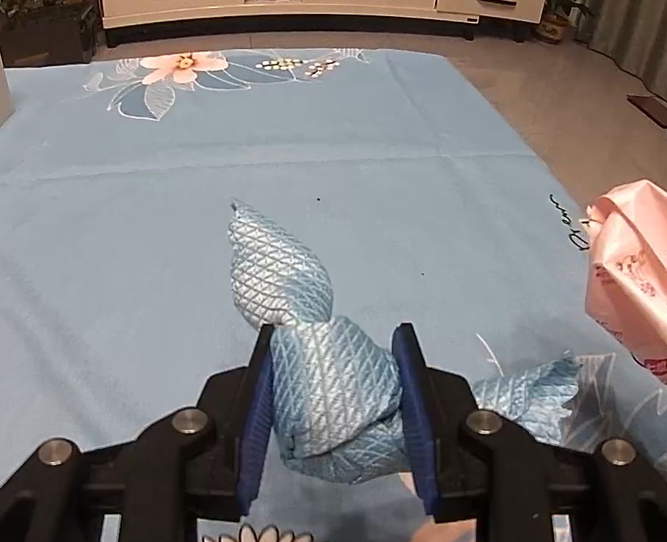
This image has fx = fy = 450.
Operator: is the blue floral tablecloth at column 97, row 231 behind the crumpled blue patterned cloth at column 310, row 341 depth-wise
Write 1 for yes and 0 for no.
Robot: 1
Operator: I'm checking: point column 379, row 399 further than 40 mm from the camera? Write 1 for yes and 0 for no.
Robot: 1
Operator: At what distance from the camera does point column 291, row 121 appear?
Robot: 408 mm.
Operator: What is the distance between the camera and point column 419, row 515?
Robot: About 188 mm.
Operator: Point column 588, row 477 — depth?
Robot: The camera is 67 mm from point column 588, row 477.
